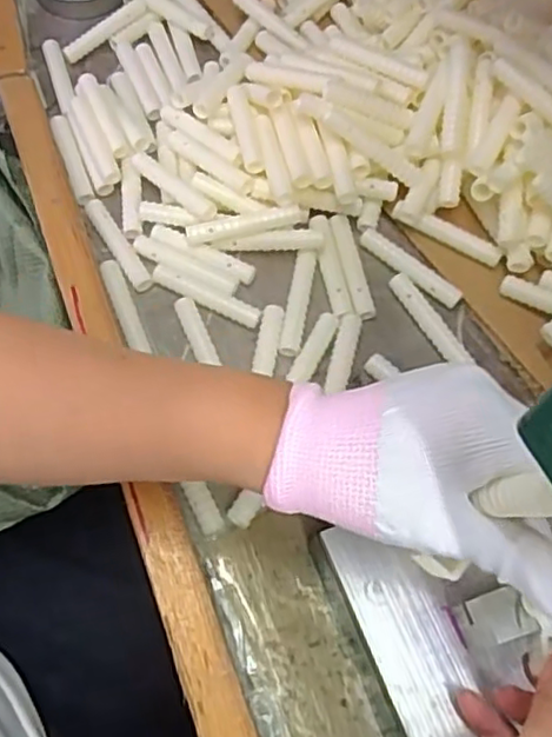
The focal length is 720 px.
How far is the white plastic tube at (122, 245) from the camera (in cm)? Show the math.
Edges: (88, 200), (148, 289)
True size ≈ 7.6 cm
Size in the image = √((148 − 88)² + (289 − 200)²) = 107 px
Depth = focal length × true size ÷ size in the image = 720 × 7.6 ÷ 107 = 51.1 cm
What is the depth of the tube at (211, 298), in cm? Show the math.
Edges: (152, 271), (259, 321)
True size ≈ 8.0 cm
Size in the image = √((259 − 152)² + (321 − 271)²) = 118 px
Depth = focal length × true size ÷ size in the image = 720 × 8.0 ÷ 118 = 48.8 cm
